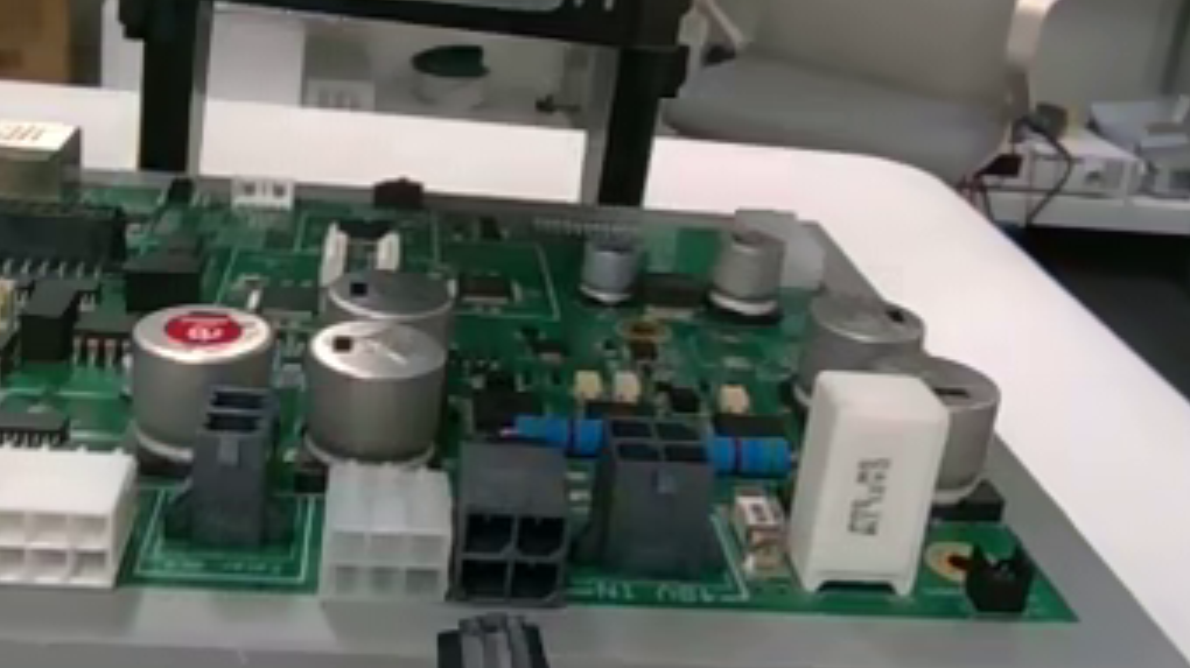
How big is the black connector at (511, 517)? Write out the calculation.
Actual span ≈ 1.8 cm
Opposite edges: (507, 601), (515, 447)
Apparent span = √((515 - 507)² + (601 - 447)²) = 154 px
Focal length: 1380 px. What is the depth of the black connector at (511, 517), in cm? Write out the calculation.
Depth = focal length · actual span / apparent span = 1380 · 1.8 / 154 = 16.1 cm
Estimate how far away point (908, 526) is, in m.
0.163
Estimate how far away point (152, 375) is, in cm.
17.7
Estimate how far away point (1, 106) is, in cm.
81.1
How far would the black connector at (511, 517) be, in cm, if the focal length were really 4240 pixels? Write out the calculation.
Depth = focal length · actual span / apparent span = 4240 · 1.8 / 154 = 49.6 cm
